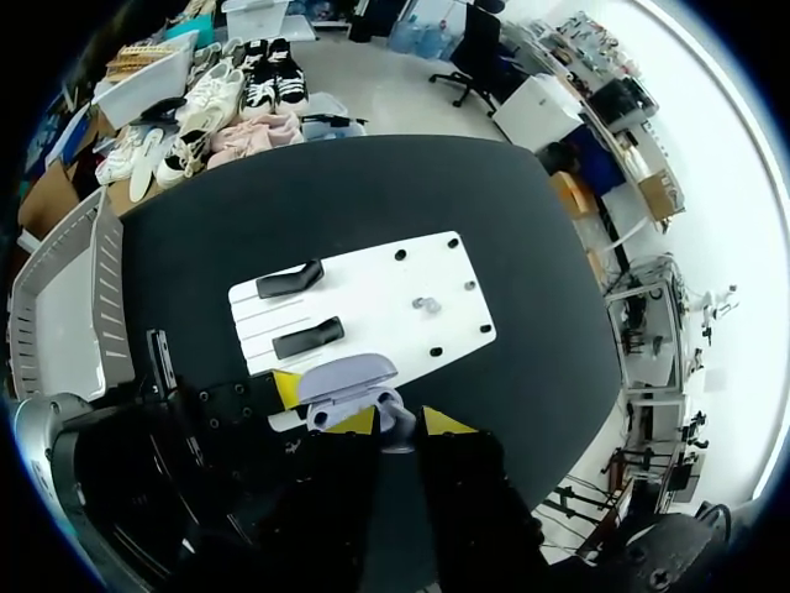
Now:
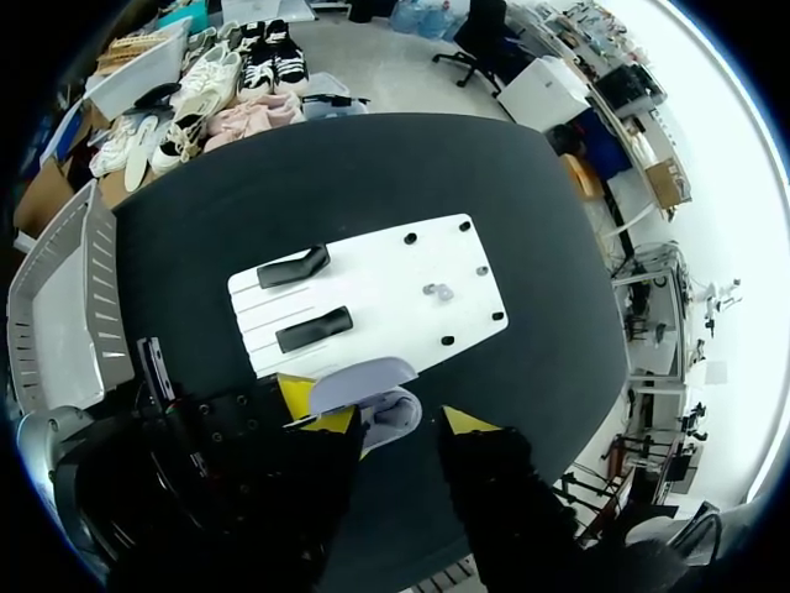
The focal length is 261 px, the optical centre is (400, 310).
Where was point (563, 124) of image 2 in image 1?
[557, 141]
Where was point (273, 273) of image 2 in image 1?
[271, 285]
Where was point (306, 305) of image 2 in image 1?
[302, 316]
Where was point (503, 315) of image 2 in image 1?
[490, 328]
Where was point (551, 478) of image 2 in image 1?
[542, 490]
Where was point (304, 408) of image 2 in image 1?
[294, 398]
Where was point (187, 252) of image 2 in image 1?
[190, 262]
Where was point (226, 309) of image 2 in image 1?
[226, 317]
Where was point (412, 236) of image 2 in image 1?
[402, 252]
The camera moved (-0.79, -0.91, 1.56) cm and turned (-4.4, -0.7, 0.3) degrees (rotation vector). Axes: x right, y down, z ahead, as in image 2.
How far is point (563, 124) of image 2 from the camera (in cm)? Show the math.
In image 1: (557, 141)
Lens distortion: too large to triangulate
Depth by eye: about 146.1 cm
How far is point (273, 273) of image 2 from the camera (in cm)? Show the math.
In image 1: (271, 285)
Lens distortion: too large to triangulate
Depth by eye: about 21.4 cm
